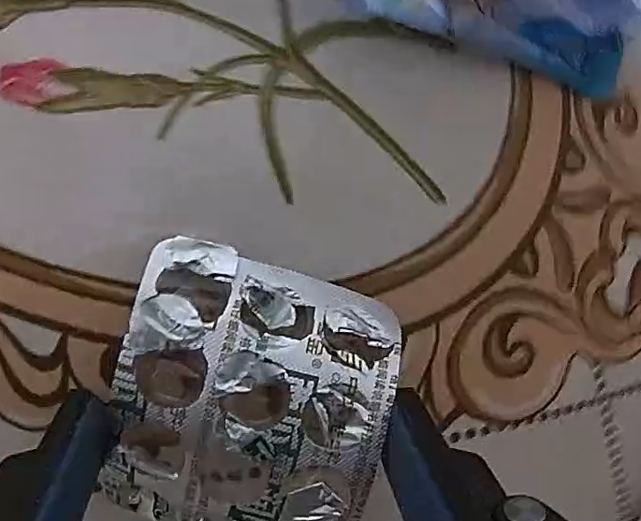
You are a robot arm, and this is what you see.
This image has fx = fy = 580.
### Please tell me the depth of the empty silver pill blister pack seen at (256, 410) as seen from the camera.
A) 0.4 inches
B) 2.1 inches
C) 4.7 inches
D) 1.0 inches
C) 4.7 inches

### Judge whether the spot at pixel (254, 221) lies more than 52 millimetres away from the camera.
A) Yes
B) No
A) Yes

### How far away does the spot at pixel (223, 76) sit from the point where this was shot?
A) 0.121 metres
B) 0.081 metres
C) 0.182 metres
A) 0.121 metres

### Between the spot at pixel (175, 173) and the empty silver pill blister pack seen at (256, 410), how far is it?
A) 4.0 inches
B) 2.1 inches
B) 2.1 inches

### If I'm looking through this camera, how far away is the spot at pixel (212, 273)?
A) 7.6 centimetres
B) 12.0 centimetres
B) 12.0 centimetres

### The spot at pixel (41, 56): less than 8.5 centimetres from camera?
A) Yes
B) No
B) No

